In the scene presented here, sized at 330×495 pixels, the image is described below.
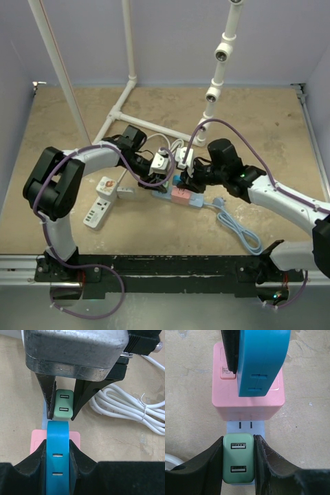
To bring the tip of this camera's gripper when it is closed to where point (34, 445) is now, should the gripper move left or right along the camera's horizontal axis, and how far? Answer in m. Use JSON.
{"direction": "left", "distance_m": 0.032}

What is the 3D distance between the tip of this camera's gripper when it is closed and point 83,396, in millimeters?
60

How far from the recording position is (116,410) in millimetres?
250

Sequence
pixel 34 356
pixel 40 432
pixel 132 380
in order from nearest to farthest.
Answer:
pixel 34 356 → pixel 40 432 → pixel 132 380

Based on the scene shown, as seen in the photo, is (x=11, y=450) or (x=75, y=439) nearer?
(x=75, y=439)

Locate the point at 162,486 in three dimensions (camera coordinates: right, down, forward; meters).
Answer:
(0.016, 0.015, 0.033)

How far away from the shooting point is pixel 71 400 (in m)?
0.20

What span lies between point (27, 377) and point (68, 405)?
12.2 cm

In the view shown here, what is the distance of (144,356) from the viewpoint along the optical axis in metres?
0.33

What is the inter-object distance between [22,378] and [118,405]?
178 millimetres

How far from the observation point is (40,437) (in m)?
0.17

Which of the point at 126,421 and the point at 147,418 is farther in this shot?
the point at 126,421

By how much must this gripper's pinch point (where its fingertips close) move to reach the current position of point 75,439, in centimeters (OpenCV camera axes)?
(1.5, 0.4, 3.4)

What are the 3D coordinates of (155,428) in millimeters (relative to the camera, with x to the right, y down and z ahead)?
(129, 29, 287)

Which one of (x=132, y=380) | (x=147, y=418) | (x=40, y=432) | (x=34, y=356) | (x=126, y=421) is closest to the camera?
(x=34, y=356)

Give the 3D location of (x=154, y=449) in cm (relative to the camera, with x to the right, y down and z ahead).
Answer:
(13.1, 6.9, 29.4)

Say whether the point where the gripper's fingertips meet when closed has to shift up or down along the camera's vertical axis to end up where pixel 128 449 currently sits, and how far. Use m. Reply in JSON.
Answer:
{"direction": "down", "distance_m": 0.038}

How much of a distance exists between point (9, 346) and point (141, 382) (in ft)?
0.89

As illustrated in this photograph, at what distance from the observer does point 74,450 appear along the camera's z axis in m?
0.10

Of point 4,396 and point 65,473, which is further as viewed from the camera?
point 4,396

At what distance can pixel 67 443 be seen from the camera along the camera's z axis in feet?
0.36

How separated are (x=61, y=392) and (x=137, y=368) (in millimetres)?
195

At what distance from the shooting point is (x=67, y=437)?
110 millimetres

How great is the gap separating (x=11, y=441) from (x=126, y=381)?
246 mm

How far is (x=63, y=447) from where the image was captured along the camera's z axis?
10.7 centimetres

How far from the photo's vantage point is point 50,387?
0.522 feet

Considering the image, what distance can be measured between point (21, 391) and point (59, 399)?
0.342ft
